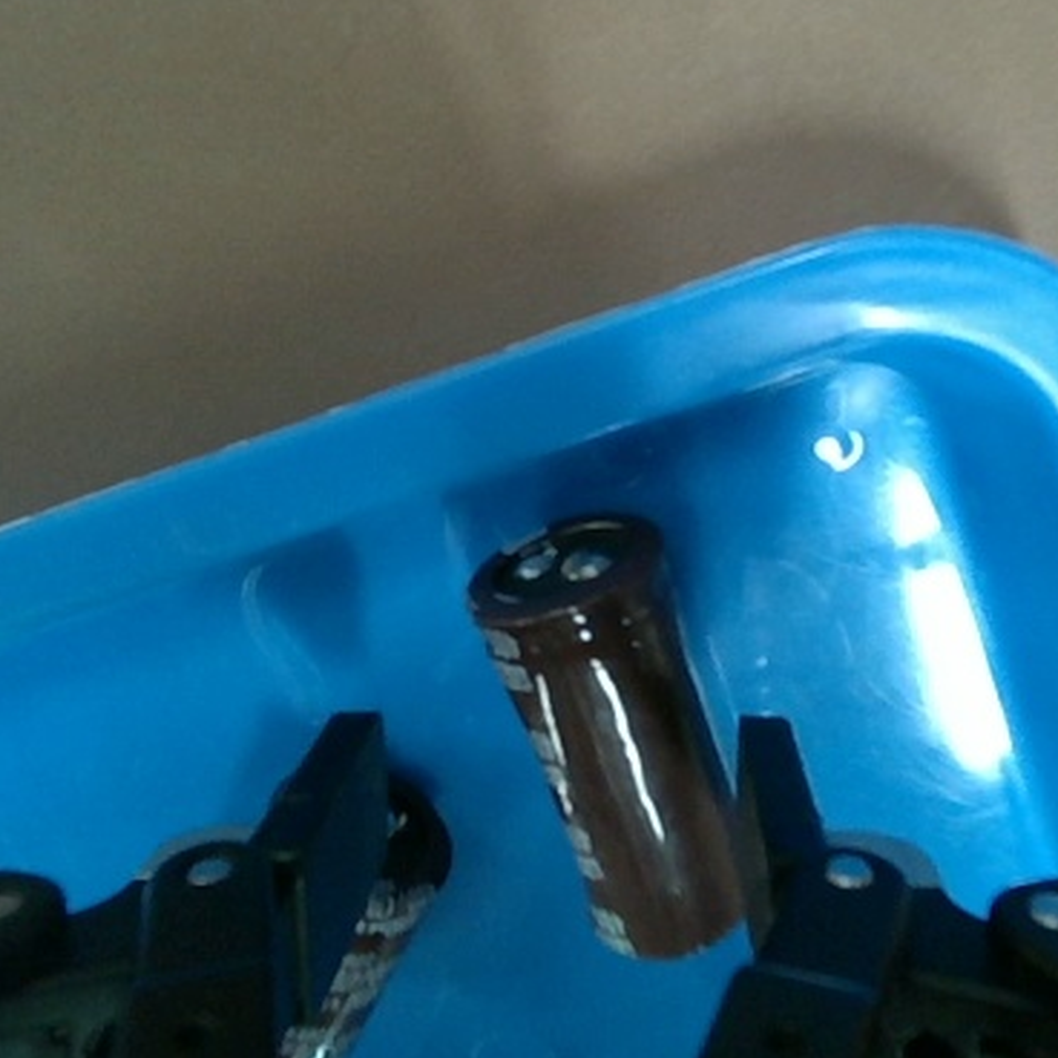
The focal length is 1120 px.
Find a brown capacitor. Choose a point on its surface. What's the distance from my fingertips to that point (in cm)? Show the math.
Where the fingertips would meet: at (557, 813), depth ≈ 16.4 cm
Brown capacitor: at (608, 743), depth ≈ 15.1 cm
Ahead = object depth − fingertip depth = 15.1 − 16.4 = -1.3 cm
Right of the fingertips ≈ 0.8 cm
Down from the fingertips ≈ -1.5 cm
Straight-line distance = √(ahead² + right² + down²) = √((-1.3)² + 0.8² + (-1.5)²) = 2.1 cm
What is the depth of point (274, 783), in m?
0.188
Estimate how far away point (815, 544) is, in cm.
17.4
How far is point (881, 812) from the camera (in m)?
0.190
